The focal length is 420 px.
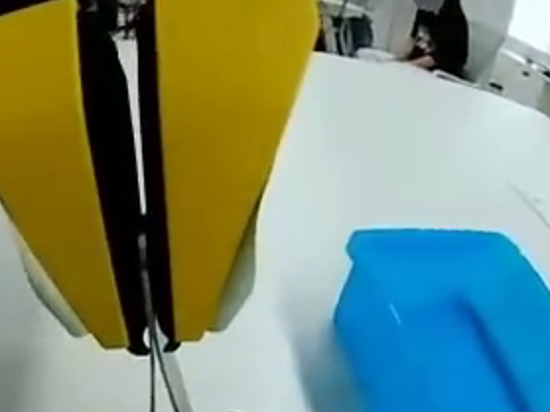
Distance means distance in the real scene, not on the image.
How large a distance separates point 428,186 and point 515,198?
134 mm

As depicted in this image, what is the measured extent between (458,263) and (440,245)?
0.084 feet

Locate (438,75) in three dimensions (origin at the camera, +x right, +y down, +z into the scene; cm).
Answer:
(84.7, -67.7, 194.9)

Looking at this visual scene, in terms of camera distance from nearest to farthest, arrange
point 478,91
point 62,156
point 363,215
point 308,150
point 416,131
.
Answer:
point 62,156, point 363,215, point 308,150, point 416,131, point 478,91

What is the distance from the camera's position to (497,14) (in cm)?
366.0

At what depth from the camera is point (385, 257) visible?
20.8cm

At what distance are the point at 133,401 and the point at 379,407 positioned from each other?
109mm

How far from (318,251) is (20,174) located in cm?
23.3

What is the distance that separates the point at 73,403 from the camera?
0.147 meters

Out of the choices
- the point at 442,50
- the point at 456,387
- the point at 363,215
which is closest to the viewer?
the point at 456,387

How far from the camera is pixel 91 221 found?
4.7 centimetres

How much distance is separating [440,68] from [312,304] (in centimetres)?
225.2

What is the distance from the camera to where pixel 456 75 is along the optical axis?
6.835 feet

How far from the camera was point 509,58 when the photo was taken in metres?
2.905

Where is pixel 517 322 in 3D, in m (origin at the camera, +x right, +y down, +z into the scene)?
(0.148, 0.059, 0.212)

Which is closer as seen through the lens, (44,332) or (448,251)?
(44,332)

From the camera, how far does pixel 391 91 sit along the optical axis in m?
0.639

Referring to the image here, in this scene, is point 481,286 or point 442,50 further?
point 442,50

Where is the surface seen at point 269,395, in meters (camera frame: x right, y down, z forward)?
(0.000, 0.084, 0.174)

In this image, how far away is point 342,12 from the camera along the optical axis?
2.137 meters

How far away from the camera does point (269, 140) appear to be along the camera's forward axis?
0.051 m

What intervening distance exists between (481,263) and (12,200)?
0.828 ft
